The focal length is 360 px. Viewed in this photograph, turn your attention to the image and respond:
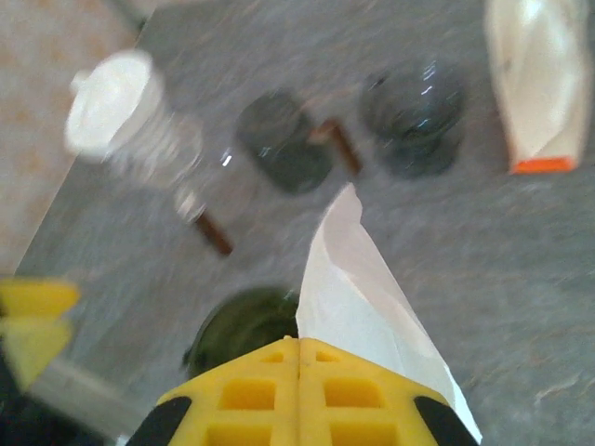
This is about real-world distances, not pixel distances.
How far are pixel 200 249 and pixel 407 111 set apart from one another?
0.31 meters

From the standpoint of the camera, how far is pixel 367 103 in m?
0.38

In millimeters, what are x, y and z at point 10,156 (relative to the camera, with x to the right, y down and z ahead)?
(-533, -116, 661)

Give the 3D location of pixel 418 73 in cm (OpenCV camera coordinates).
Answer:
(12.2, -15.1, 37.4)

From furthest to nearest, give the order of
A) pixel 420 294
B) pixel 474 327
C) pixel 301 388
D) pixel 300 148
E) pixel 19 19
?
1. pixel 19 19
2. pixel 300 148
3. pixel 420 294
4. pixel 474 327
5. pixel 301 388

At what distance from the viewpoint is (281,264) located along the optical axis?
43.3 cm

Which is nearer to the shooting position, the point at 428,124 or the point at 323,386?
the point at 323,386

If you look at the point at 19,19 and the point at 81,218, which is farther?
the point at 19,19

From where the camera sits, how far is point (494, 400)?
30.6cm

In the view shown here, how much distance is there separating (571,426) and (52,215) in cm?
76.7

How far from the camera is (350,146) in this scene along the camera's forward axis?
391 millimetres

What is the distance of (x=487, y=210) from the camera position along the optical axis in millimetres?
367

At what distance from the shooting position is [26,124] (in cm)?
67.8

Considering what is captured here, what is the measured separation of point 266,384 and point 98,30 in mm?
933

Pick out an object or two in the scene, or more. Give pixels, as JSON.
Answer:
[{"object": "white paper filter", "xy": [358, 279]}]

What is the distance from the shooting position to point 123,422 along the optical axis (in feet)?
1.41

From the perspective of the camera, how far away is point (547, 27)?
0.30 meters

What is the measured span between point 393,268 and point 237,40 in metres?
0.49
